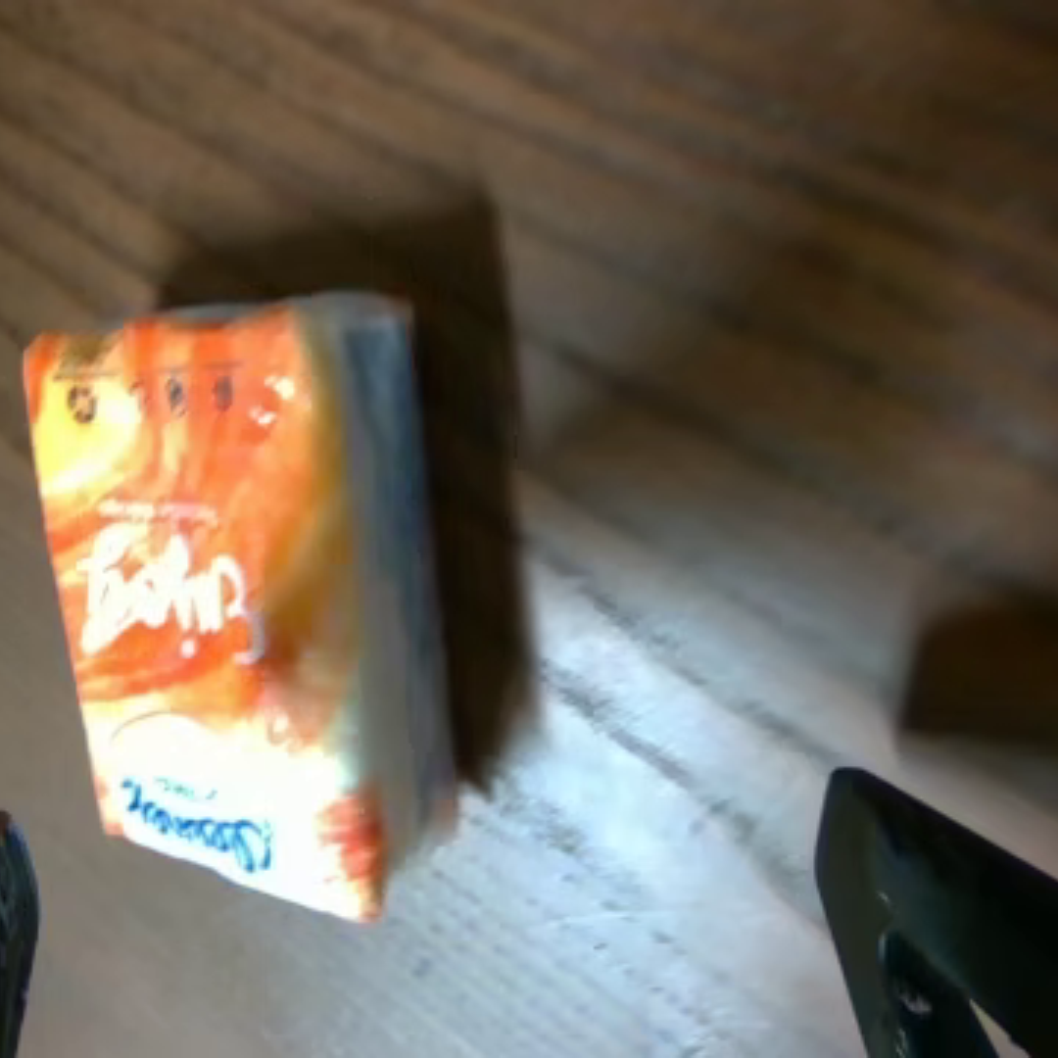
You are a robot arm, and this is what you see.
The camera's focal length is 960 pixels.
Give me the longest visible dimension of the orange box.
[A] 0.066 m
[B] 0.110 m
[C] 0.039 m
[D] 0.024 m
[A]

Could you tell me the width of the orange box?
[A] 0.046 m
[B] 0.012 m
[C] 0.089 m
[D] 0.024 m
[A]

How far does the orange box lie from the point of view of this shot?
[A] 0.099 m
[B] 0.176 m
[A]

